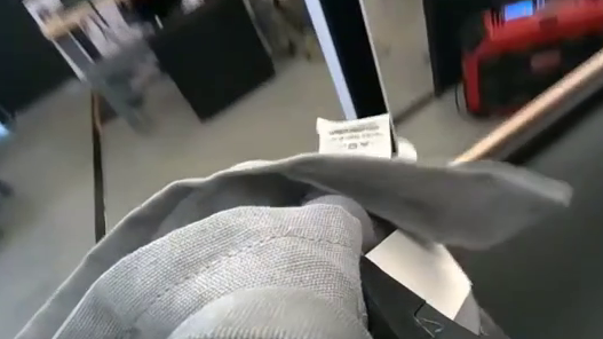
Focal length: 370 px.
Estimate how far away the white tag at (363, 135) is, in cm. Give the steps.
Physical span ~ 2.8 cm
Edges: (318, 135), (393, 135)
Span in the image = 393 - 318 = 75 px
Depth = focal length * physical span / span in the image = 370 * 2.8 / 75 = 13.8 cm
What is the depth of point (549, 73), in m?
1.352
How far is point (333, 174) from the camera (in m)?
0.112
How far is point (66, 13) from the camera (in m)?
2.012
